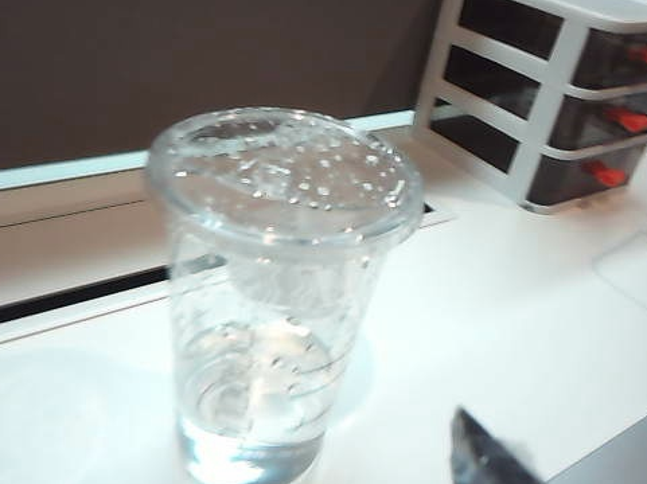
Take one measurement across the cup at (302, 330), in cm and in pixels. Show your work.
Real span ~ 14.7 cm
Opposite edges: (275, 109), (318, 452)
Span in pixels = sqrt((318 - 275)**2 + (452 - 109)**2) = 346 px
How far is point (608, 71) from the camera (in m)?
0.444
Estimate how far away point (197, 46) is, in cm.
45.6
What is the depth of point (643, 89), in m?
0.472
